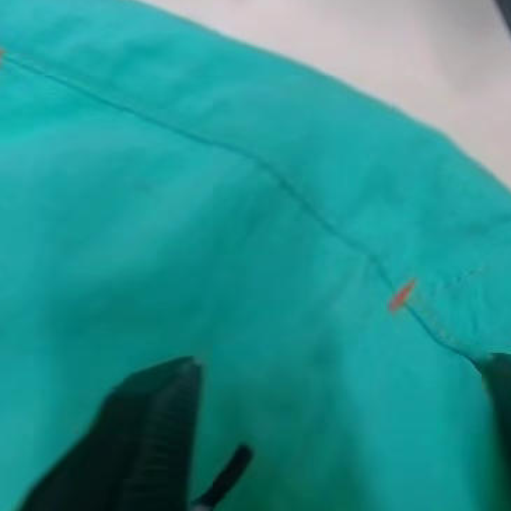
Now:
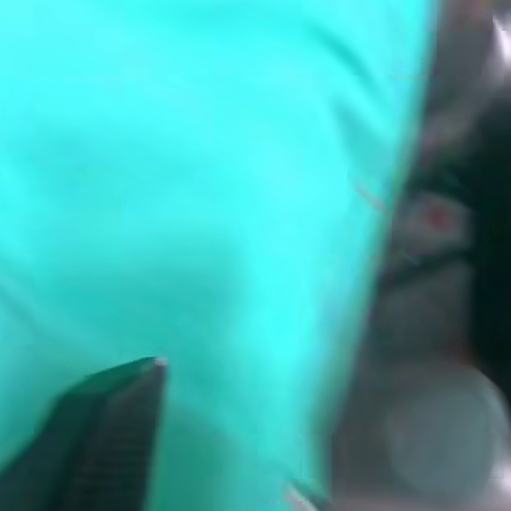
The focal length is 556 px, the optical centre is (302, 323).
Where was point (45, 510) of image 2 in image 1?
on the gripper
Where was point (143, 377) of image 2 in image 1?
on the gripper
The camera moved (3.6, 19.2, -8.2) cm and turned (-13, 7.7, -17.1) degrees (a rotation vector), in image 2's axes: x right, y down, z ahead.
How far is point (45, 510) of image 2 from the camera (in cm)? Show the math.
In image 1: it moves with the camera, so can't triangulate
Estimated depth ~ 6.1 cm
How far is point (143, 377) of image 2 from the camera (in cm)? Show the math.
In image 1: it moves with the camera, so can't triangulate
Estimated depth ~ 8.8 cm
